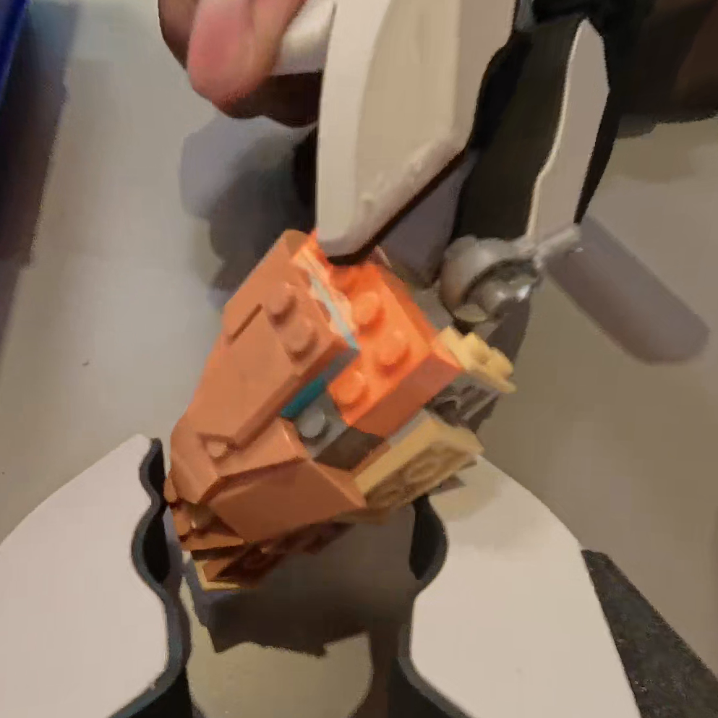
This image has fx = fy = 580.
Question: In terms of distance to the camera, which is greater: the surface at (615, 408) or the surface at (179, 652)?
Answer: surface at (615, 408)

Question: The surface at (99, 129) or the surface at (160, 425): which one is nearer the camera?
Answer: surface at (160, 425)

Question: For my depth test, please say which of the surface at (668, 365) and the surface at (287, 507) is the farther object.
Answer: surface at (668, 365)

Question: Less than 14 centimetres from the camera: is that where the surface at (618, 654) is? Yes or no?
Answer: Yes.

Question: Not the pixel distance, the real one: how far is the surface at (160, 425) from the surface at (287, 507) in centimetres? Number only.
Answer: 8.8

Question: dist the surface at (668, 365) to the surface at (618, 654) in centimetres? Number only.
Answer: 17.3

